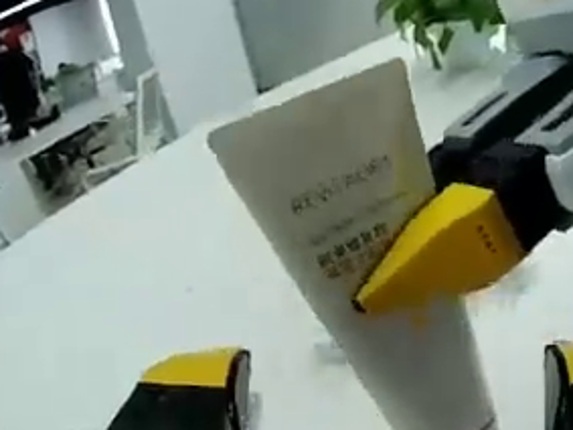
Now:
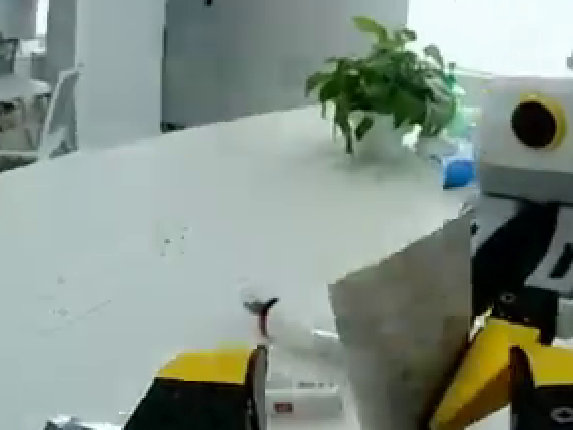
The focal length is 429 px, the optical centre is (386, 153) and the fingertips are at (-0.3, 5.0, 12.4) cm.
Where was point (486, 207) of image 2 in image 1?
[522, 72]
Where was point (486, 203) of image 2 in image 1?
[523, 68]
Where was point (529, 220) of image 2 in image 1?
[562, 74]
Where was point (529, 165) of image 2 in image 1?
[542, 11]
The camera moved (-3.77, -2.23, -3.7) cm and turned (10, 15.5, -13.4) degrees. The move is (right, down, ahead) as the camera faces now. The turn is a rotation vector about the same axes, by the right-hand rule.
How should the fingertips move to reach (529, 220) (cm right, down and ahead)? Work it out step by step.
In image 1: (562, 74)
Lens distortion: too large to triangulate
Depth by eye ≈ 20.8 cm
Right of the camera ≈ 7.3 cm
Down from the camera ≈ 3.4 cm
From the fingertips = (right, down, depth) - fingertips = (7.3, 3.4, 20.8) - (-0.3, 5.0, 12.4) = (7.6, -1.6, 8.4) cm
Would closing now pinch that exact spot? no
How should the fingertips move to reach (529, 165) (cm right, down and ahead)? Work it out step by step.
In image 1: (542, 11)
Lens distortion: too large to triangulate
Depth by eye ≈ 20.1 cm
Right of the camera ≈ 7.0 cm
Down from the camera ≈ 0.6 cm
From the fingertips = (right, down, depth) - fingertips = (7.0, 0.6, 20.1) - (-0.3, 5.0, 12.4) = (7.3, -4.4, 7.7) cm
Would closing now pinch that exact spot? no
